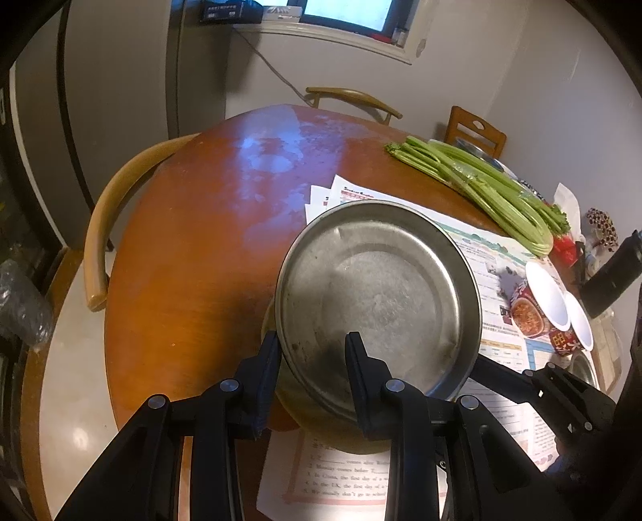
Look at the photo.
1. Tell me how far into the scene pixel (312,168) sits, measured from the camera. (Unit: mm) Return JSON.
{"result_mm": 341}
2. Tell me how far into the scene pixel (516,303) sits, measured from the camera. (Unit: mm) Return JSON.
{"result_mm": 239}
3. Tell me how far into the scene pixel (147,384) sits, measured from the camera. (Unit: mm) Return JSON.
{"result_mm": 132}
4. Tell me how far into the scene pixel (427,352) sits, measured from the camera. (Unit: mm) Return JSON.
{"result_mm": 143}
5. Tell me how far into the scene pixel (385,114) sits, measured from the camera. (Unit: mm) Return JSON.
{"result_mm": 1106}
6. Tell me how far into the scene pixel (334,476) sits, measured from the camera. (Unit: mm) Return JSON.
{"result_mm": 122}
